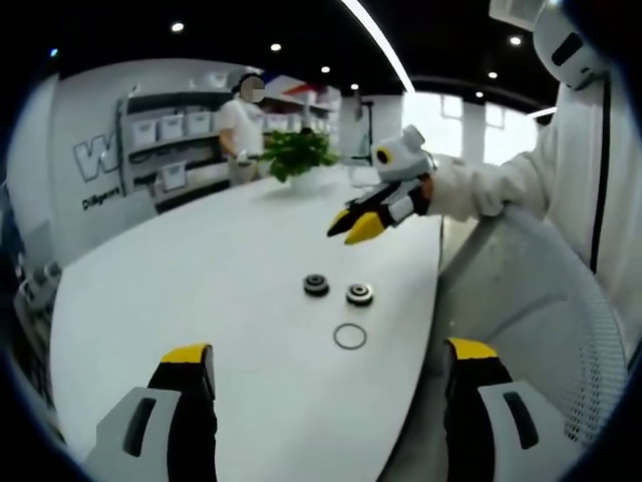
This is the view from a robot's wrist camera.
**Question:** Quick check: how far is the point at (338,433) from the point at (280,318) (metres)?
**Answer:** roughly 0.2 meters

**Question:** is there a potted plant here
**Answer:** yes

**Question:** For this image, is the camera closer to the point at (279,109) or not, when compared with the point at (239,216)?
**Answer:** no

